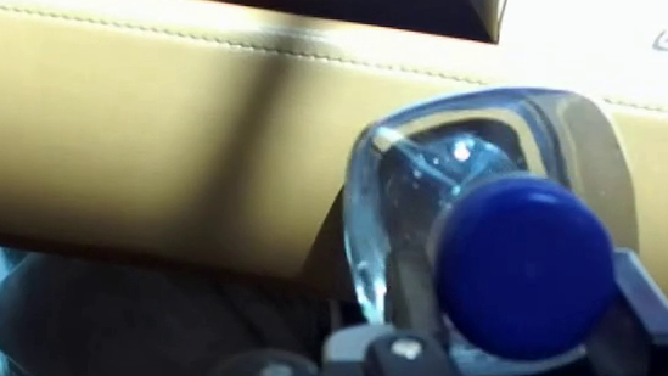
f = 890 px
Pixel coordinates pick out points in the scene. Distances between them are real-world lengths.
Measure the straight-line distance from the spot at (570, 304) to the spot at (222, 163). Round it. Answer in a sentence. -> The actual distance between the spot at (570, 304) and the spot at (222, 163) is close to 20 centimeters.
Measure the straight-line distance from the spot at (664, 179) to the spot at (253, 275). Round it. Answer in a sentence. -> The actual distance between the spot at (664, 179) and the spot at (253, 275) is close to 15 centimeters.
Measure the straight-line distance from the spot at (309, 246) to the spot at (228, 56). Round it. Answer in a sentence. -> The actual distance between the spot at (309, 246) and the spot at (228, 56) is close to 7 centimeters.
